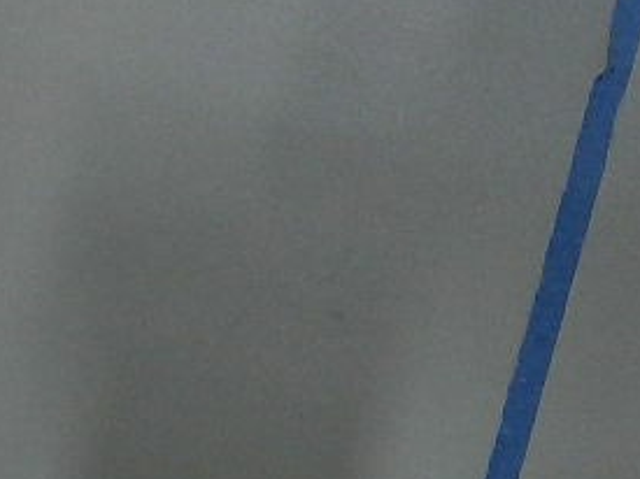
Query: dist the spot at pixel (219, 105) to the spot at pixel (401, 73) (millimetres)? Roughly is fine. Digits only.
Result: 59
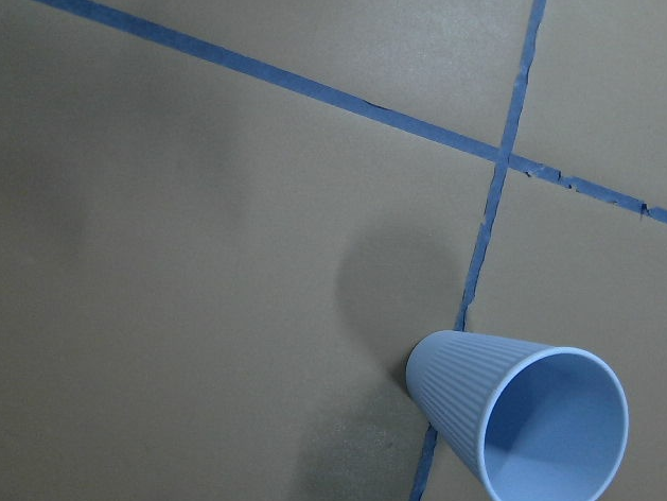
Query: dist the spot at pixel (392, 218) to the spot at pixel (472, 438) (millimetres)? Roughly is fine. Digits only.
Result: 141
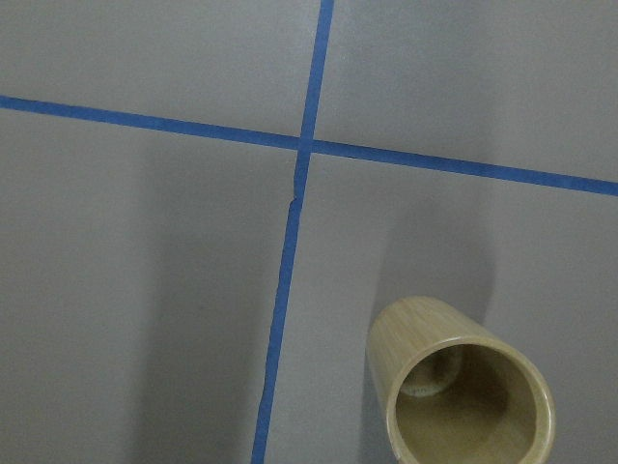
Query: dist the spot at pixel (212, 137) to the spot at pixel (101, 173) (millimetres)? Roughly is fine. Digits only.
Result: 93
